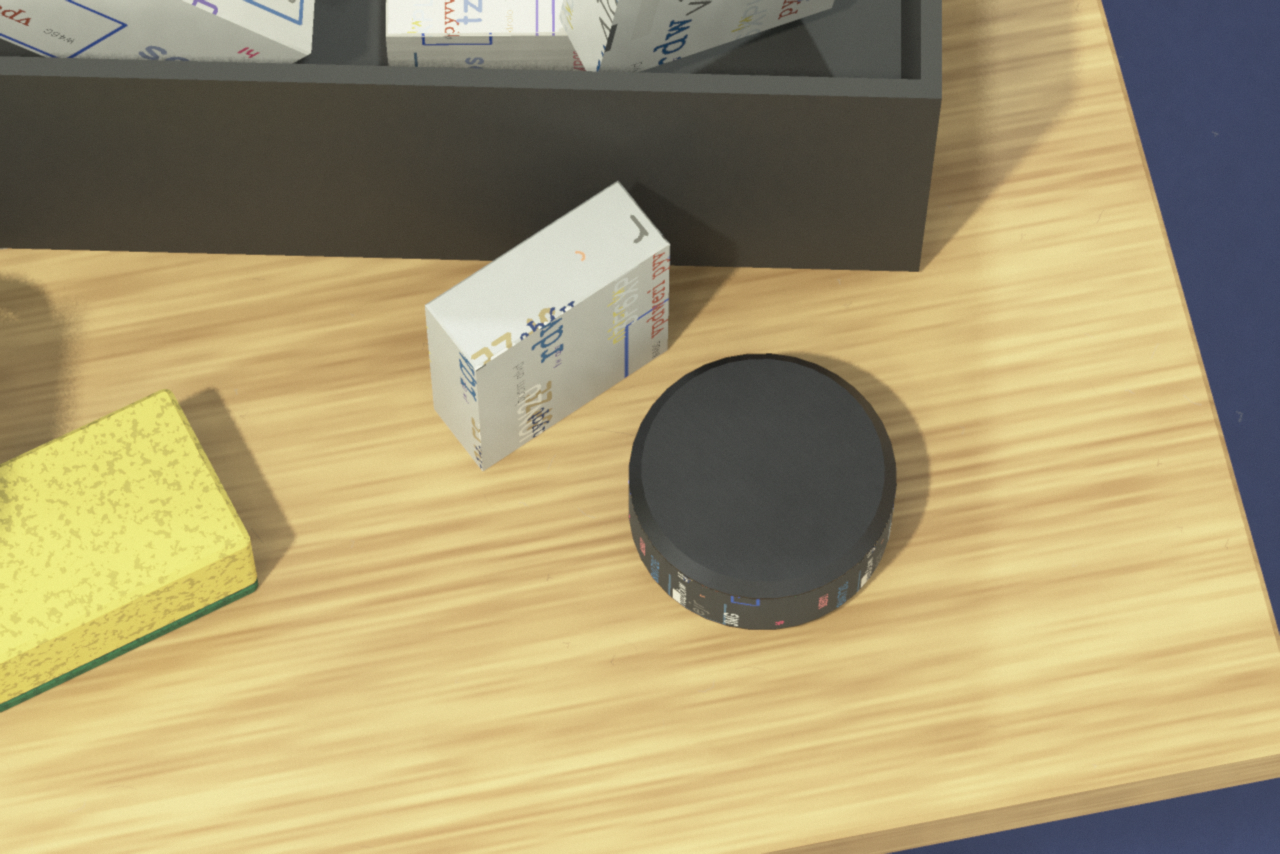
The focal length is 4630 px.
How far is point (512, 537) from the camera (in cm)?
149.2
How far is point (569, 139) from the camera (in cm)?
145.1
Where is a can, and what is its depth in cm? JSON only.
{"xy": [761, 491], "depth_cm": 146.1}
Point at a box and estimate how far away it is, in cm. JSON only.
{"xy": [549, 325], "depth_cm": 143.9}
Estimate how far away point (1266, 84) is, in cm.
239.2
